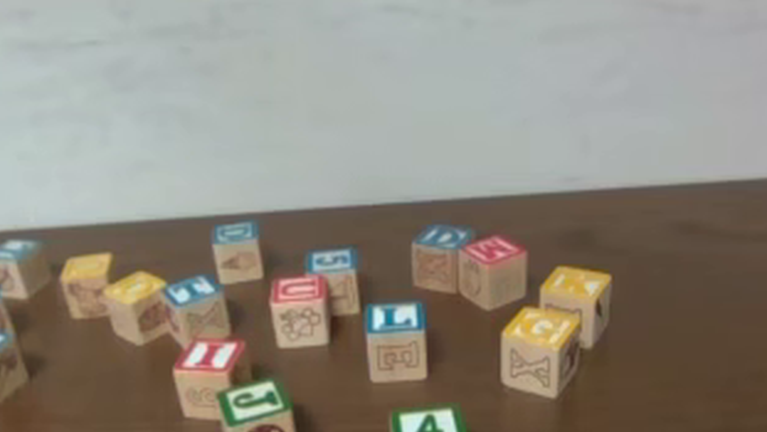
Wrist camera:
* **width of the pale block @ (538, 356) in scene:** 38 mm
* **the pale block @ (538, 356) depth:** 385 mm
